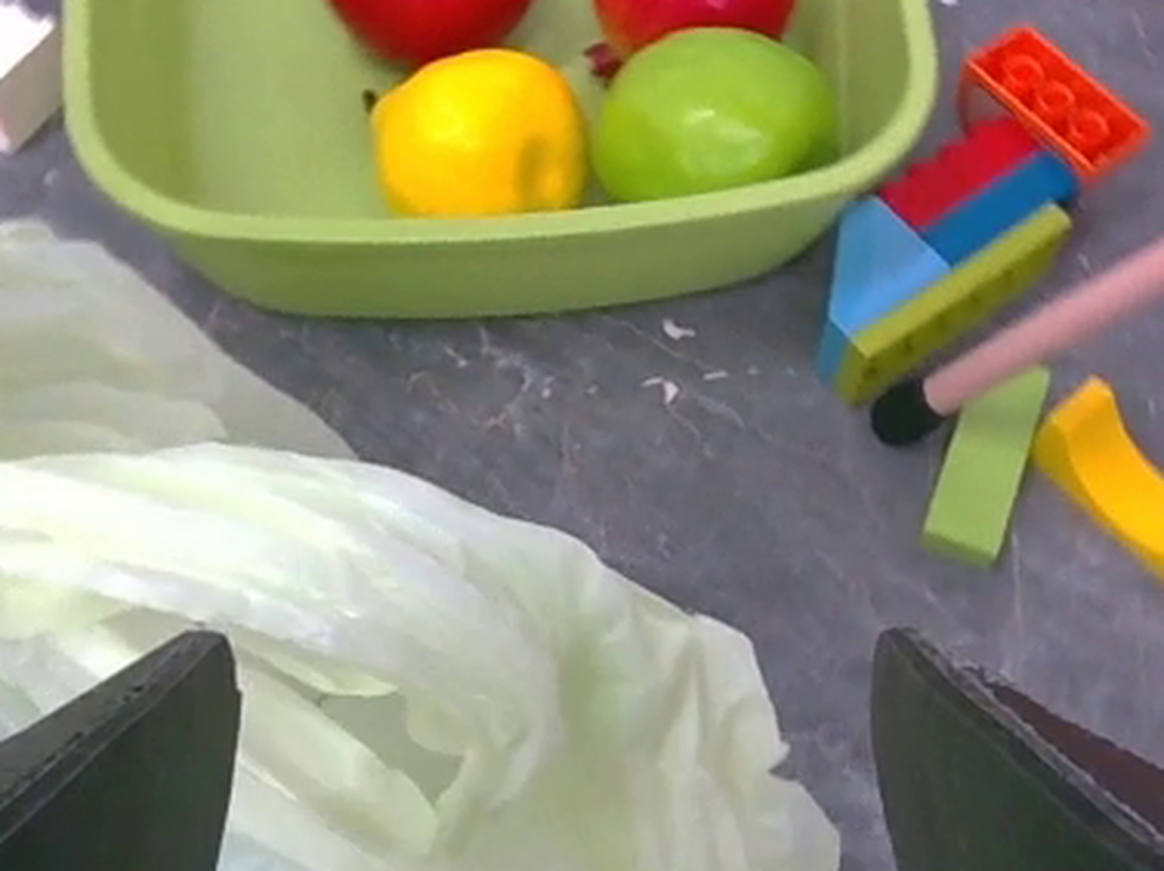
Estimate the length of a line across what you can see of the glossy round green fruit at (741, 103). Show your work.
Actual size ≈ 7.5 cm
Endpoints: (596, 128), (828, 89)
Size in pixels = √((828 - 596)² + (128 - 89)²) = 235 px
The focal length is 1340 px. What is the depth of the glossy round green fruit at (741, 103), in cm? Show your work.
Depth = focal length × actual size / size in pixels = 1340 × 7.5 / 235 = 42.8 cm
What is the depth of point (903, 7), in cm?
43.1
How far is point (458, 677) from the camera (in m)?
0.16
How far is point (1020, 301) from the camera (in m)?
0.48
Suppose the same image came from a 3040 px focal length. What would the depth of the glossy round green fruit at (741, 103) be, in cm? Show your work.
Depth = focal length × actual size / size in pixels = 3040 × 7.5 / 235 = 97.0 cm
